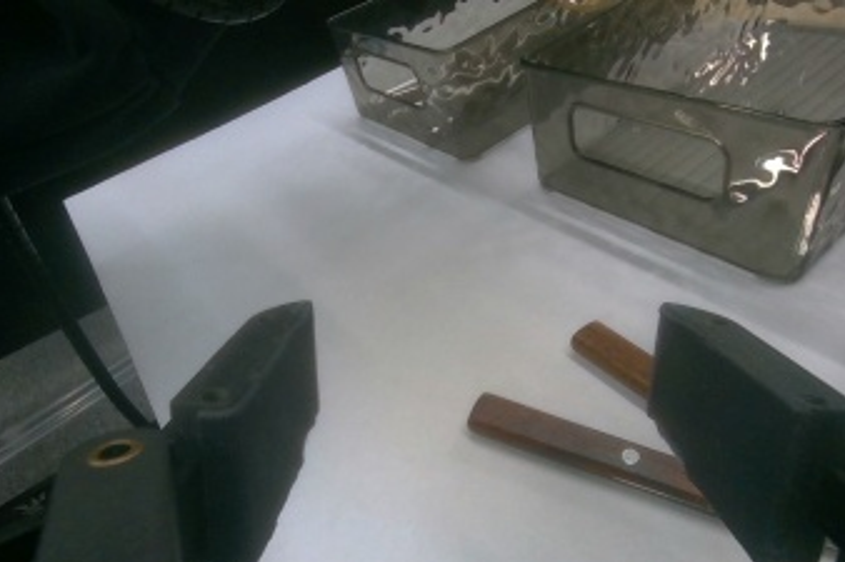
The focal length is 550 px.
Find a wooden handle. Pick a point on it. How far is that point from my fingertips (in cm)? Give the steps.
Where the fingertips would meet: at (477, 332), depth ≈ 11.2 cm
Wooden handle: at (621, 460), depth ≈ 18.5 cm
Forward = object depth - fingertip depth = 18.5 - 11.2 = 7.3 cm
Right of the fingertips ≈ 5.5 cm
Down from the fingertips ≈ 4.8 cm
Distance = sqrt(forward^2 + right^2 + down^2) = sqrt(7.3^2 + 5.5^2 + 4.8^2) = 10.3 cm
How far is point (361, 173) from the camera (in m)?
0.391
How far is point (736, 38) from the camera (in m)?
0.395
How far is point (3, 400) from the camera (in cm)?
129.7
